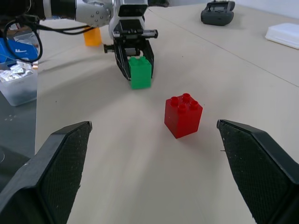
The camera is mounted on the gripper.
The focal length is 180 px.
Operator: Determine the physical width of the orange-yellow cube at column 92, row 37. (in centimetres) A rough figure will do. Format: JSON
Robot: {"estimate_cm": 4}
